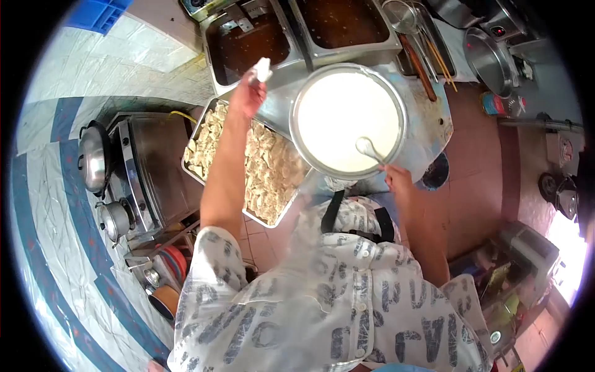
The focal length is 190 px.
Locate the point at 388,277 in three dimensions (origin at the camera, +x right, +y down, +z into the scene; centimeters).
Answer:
(13.7, 12.9, 25.9)

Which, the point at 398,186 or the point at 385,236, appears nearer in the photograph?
the point at 385,236

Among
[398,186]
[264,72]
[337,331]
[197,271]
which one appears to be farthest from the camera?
[398,186]

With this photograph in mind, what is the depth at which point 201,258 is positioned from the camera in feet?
0.792

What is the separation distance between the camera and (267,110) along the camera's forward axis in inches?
25.00

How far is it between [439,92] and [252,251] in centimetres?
181.5

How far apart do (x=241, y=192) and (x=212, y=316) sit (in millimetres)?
255

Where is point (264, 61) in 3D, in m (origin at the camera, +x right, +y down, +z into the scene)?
(-0.090, -0.322, 0.367)

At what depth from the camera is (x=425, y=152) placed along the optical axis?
1.976 feet

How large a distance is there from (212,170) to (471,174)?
2.141 meters

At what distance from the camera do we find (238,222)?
37.1cm

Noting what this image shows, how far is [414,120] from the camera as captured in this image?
1.927 feet

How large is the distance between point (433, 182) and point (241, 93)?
1.221 meters

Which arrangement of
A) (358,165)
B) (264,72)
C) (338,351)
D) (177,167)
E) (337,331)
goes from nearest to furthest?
(338,351)
(337,331)
(264,72)
(358,165)
(177,167)

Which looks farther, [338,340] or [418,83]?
[418,83]

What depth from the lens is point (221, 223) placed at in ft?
1.118

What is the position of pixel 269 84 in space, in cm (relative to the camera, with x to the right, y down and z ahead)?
(-11.8, -40.8, 60.5)

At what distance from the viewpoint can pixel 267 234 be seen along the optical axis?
162.9cm

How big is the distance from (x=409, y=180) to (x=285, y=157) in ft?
1.333

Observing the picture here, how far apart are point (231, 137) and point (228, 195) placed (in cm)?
12.3

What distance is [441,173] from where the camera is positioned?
1090 mm

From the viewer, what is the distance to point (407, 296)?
0.742 ft

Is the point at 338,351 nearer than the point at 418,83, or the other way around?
the point at 338,351
